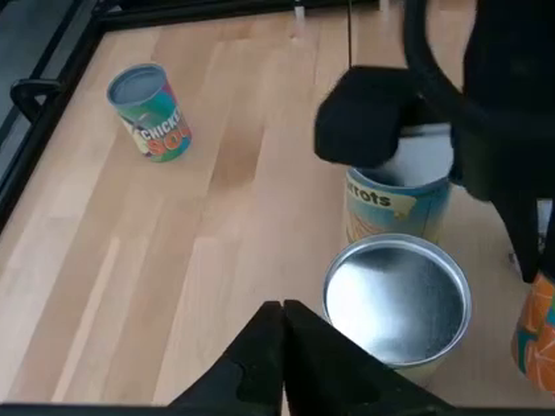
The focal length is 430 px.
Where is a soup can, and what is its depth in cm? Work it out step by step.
Location: (139, 93)
Edge pixels: (128, 68), (172, 157)
Apparent size = sqrt((172 - 128)^2 + (157 - 68)^2) = 99 px
Actual size ≈ 10.3 cm
Depth = focal length * actual size / apparent size = 430 * 10.3 / 99 = 44.7 cm
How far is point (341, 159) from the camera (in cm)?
19.2
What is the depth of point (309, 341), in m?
0.081
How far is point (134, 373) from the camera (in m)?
0.370
